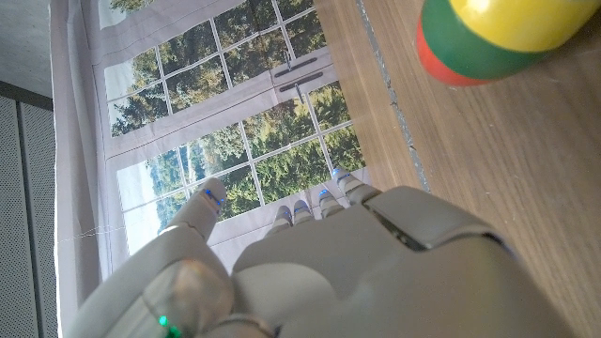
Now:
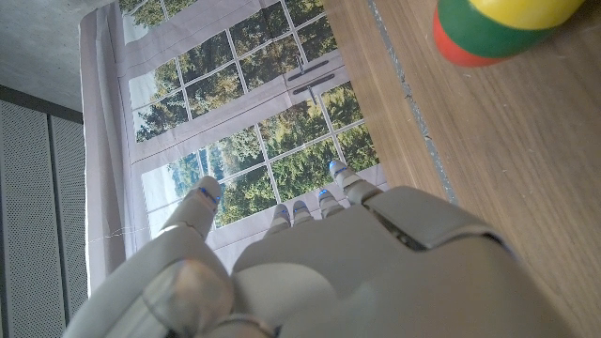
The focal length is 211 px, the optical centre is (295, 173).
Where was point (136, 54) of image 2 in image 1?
[113, 41]
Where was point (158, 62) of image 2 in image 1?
[136, 50]
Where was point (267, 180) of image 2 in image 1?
[250, 181]
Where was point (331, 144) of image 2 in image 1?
[317, 145]
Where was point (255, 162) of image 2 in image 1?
[239, 162]
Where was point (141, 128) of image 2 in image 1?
[117, 121]
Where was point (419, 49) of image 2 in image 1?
[405, 55]
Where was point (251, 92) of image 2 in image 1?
[235, 87]
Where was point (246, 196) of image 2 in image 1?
[228, 197]
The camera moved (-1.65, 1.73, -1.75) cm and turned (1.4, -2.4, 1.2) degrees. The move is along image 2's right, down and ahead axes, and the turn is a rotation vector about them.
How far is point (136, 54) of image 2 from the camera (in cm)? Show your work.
In image 1: (113, 41)
Lens distortion: small, but non-square pixels can throw off triangulation
Depth ~ 76.4 cm
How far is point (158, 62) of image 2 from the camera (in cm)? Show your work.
In image 1: (136, 50)
Lens distortion: small, but non-square pixels can throw off triangulation
Depth ~ 73.6 cm
